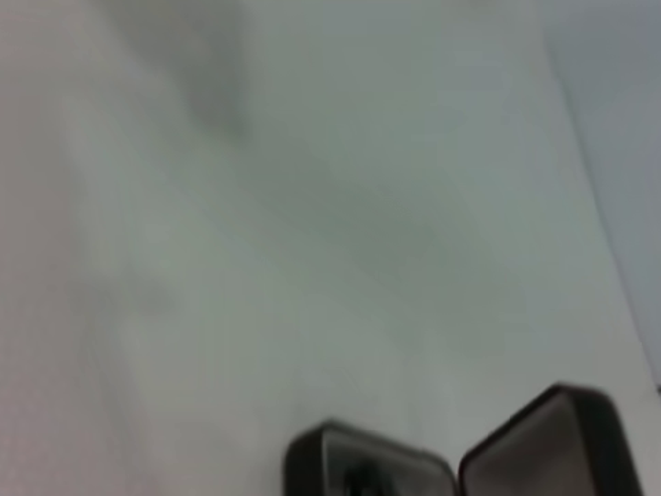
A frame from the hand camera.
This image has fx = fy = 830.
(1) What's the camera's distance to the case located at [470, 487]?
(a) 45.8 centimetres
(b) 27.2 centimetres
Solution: (b)
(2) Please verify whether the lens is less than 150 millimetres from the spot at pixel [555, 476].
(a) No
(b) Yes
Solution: (a)
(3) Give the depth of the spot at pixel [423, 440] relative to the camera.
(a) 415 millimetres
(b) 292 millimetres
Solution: (b)
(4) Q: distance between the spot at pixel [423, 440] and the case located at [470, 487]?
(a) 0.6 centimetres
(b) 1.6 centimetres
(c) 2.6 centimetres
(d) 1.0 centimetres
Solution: (c)
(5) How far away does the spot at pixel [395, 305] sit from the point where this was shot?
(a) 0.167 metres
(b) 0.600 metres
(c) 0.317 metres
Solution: (c)
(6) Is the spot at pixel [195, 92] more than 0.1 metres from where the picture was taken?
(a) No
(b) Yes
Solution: (b)
